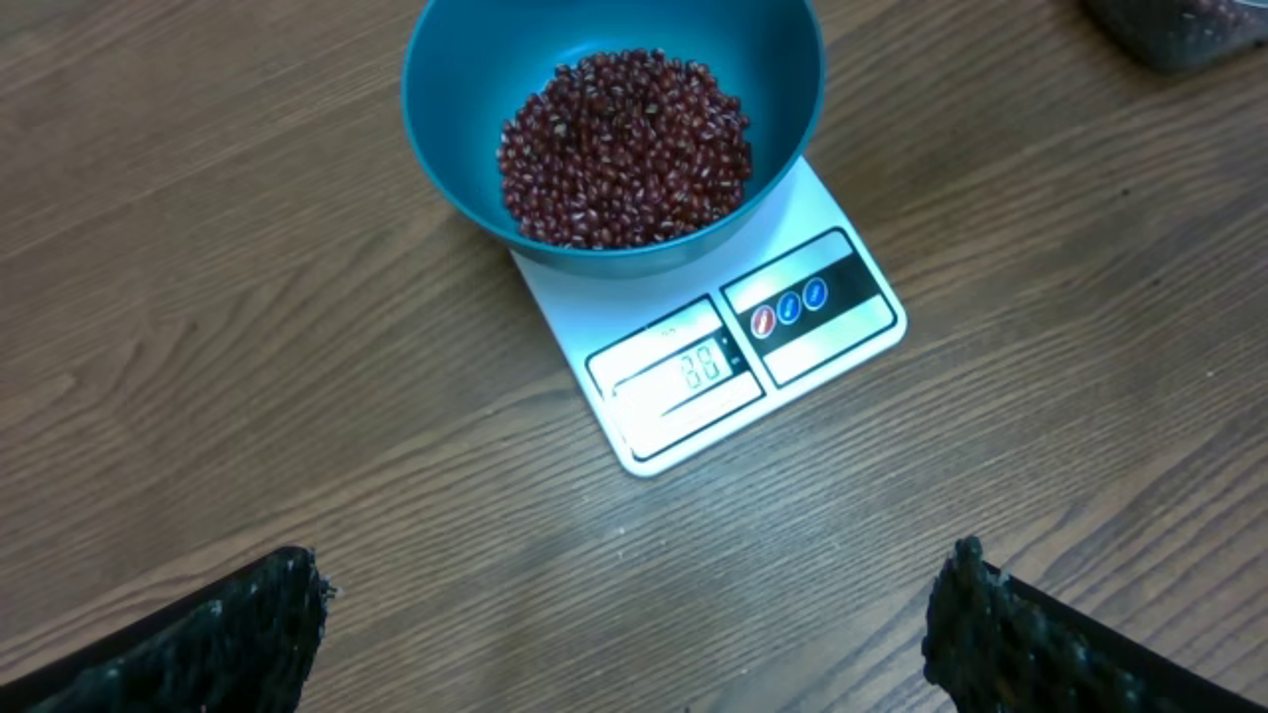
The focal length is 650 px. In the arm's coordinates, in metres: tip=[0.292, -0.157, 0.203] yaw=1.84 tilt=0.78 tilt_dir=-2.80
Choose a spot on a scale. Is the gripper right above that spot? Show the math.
Scale: pixel (795, 347)
Spot straight below the gripper: (662, 575)
Error right in the image ≈ 0.062 m
Error up in the image ≈ 0.102 m
Image right, in the arm's axes = (cos(yaw), sin(yaw)) = (cos(1.84), sin(1.84)) = (-0.266, 0.964)
Image up, in the arm's axes = (-sin(yaw), cos(yaw)) = (-0.964, -0.266)
Move = error right × image right + error up × image up = 0.062 × (-0.266, 0.964) + 0.102 × (-0.964, -0.266) = (-0.115, 0.033) m
New position = tip + move = (0.292, -0.157) + (-0.115, 0.033) = (0.177, -0.124) m
Length of the move = √((-0.115)² + 0.033²) = 0.120 m
Lined up (within 0.02 m)? 0.120 ≥ 0.02, so no
